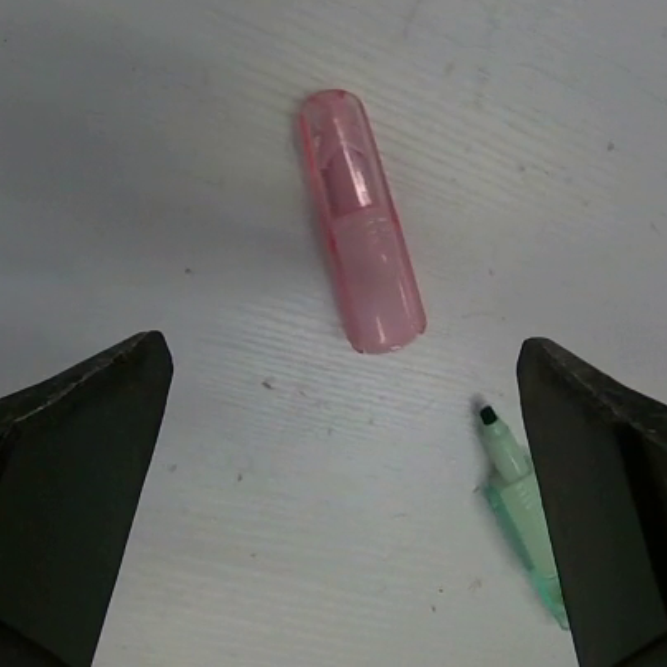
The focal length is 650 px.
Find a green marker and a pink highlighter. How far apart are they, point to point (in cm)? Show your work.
Green marker: at (514, 494), depth: about 24.2 cm
Pink highlighter: at (378, 296), depth: about 20.7 cm
Gap in the image plane: about 9.1 cm
Depth gap = 24.2 - 20.7 = 3.5 cm
Distance = sqrt(gap in the image plane^2 + depth gap^2) = sqrt(9.1^2 + 3.5^2) = 9.7 cm
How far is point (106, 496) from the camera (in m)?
0.12
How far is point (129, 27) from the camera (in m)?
0.18
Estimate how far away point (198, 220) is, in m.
0.20
